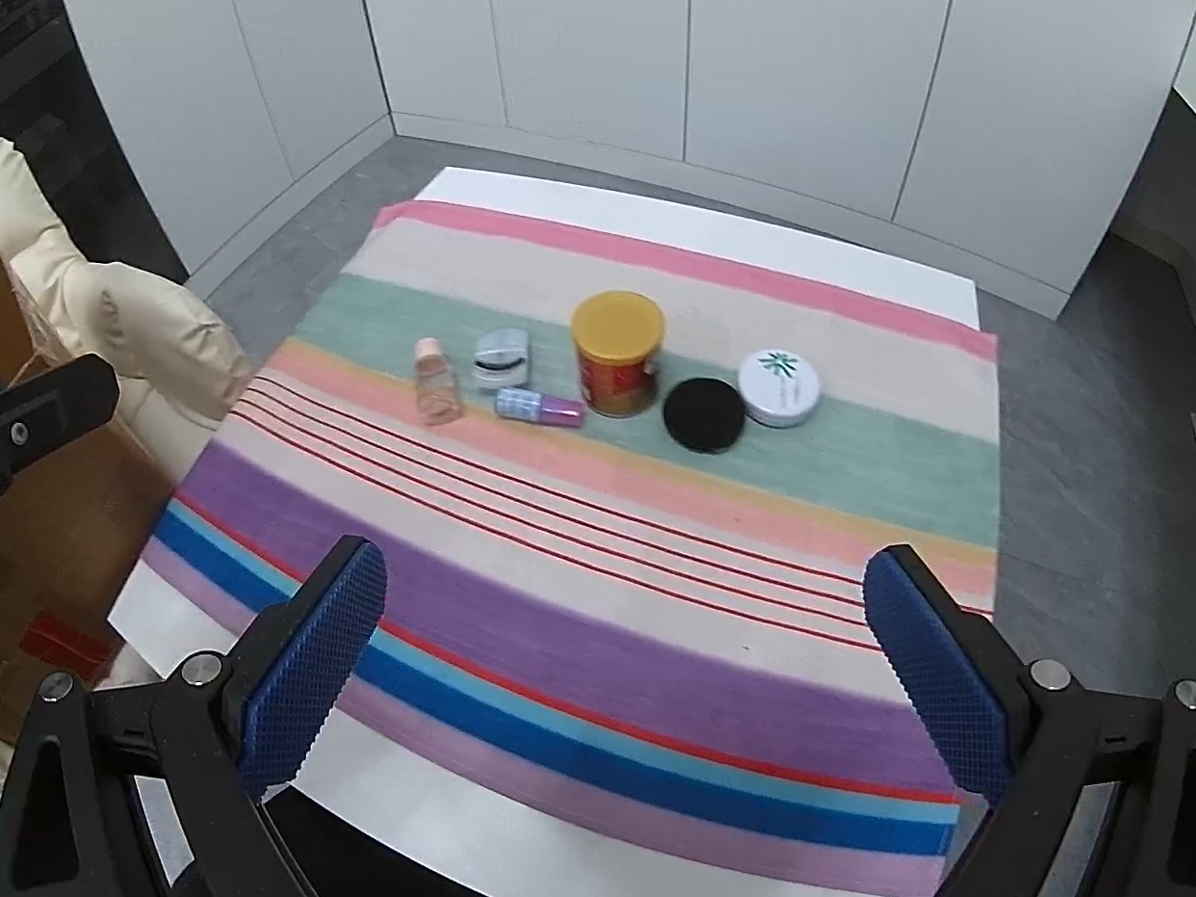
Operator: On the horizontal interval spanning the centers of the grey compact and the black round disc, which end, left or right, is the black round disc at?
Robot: Right.
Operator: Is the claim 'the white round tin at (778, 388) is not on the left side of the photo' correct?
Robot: Yes.
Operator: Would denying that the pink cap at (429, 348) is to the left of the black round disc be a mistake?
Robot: Yes.
